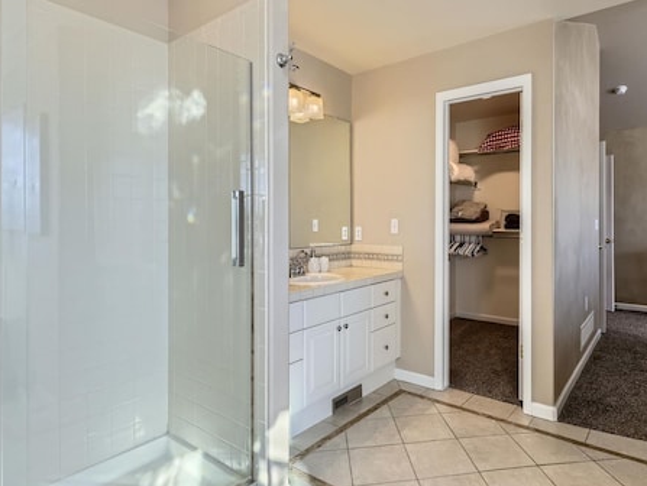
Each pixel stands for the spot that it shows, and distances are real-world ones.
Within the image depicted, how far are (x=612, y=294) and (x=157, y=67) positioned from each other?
5574 mm

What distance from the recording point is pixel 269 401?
1.75 meters

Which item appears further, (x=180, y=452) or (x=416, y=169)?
(x=416, y=169)

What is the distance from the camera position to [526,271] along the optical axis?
7.95 ft

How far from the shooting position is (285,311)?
1.80m

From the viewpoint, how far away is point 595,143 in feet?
10.2

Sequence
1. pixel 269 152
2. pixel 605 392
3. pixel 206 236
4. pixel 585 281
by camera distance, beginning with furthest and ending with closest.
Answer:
pixel 585 281
pixel 605 392
pixel 206 236
pixel 269 152

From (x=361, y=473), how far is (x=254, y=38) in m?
2.08

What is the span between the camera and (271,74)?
1.69 meters

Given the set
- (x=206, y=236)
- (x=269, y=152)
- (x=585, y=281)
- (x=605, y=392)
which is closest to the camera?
(x=269, y=152)

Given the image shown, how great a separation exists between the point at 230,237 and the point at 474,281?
362 cm

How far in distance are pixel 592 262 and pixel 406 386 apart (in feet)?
6.73

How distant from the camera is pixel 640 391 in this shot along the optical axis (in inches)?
103

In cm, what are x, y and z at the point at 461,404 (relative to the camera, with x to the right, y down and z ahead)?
(93, 107, 264)

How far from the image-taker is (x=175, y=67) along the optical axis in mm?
2196

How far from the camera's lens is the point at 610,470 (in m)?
1.86

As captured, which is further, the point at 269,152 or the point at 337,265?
the point at 337,265

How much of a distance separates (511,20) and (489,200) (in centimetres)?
250

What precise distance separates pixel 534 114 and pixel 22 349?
9.47 ft

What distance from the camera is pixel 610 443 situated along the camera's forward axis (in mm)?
2075

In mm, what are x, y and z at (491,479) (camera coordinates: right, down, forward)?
(803, 1116, 1875)

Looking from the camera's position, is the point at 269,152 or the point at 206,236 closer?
the point at 269,152

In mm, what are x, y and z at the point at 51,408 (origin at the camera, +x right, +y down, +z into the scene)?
(-1186, 726, 1996)
